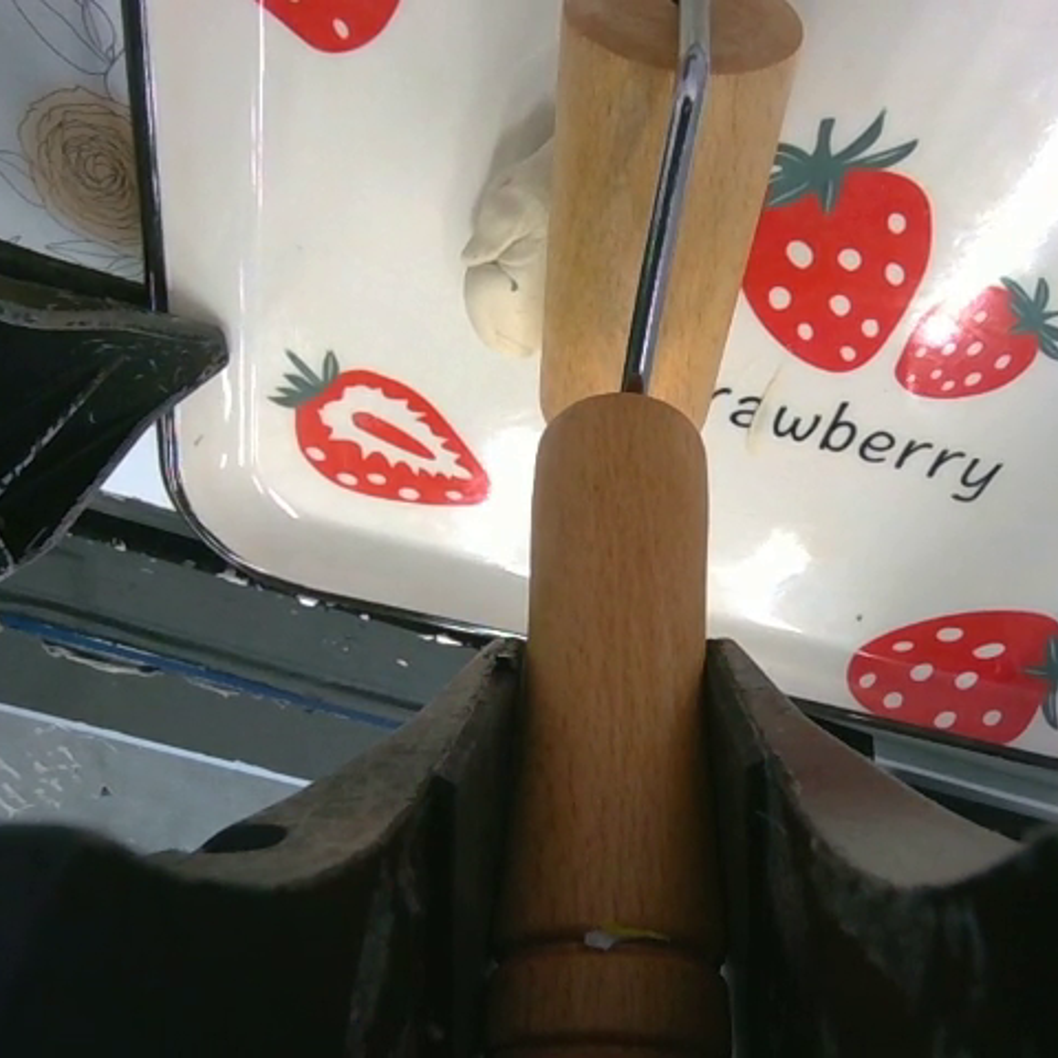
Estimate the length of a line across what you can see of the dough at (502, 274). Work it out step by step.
Real span ~ 4.4 cm
Edge pixels: (498, 348), (509, 168)
Apparent span = sqrt((509 - 498)**2 + (348 - 168)**2) = 180 px
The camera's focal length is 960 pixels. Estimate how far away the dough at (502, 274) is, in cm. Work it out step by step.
Distance = focal length * real span / apparent span = 960 * 4.4 / 180 = 23.5 cm
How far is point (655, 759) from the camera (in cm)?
12.2
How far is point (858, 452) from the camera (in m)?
0.269
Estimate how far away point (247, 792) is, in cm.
42.8
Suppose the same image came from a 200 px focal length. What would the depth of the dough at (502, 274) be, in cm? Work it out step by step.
Distance = focal length * real span / apparent span = 200 * 4.4 / 180 = 4.9 cm
